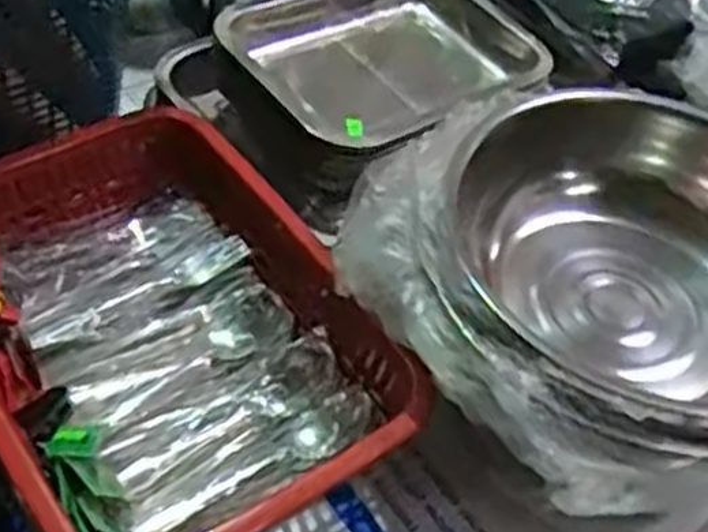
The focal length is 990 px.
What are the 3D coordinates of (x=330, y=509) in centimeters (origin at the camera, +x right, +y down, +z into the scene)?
(-1.6, 15.8, 65.3)

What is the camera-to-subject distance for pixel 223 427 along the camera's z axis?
25.85 inches

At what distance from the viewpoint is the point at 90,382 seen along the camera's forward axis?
2.204 ft

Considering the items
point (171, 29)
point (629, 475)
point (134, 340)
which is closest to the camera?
point (629, 475)

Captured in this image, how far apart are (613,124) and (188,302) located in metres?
0.330

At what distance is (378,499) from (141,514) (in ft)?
0.507

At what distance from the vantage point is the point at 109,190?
0.771m

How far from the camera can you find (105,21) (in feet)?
2.397

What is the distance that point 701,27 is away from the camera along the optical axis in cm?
80.9

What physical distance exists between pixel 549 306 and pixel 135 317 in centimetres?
29.2

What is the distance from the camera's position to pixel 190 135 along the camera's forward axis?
2.524 ft

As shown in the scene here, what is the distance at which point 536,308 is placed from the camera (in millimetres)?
704

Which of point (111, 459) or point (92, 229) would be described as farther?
point (92, 229)

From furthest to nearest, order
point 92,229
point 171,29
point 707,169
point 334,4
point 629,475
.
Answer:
point 171,29, point 334,4, point 92,229, point 707,169, point 629,475

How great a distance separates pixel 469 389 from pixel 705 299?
0.595ft

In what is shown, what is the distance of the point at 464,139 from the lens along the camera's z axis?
65.8cm

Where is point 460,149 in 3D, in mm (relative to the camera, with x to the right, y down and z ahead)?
(69, -76, 646)

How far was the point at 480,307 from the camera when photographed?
22.96 inches

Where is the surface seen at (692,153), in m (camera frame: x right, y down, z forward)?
(0.204, -0.068, 0.611)

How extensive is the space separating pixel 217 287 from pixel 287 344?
0.071 metres

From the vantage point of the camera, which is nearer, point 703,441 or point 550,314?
point 703,441

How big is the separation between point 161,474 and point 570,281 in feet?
1.008
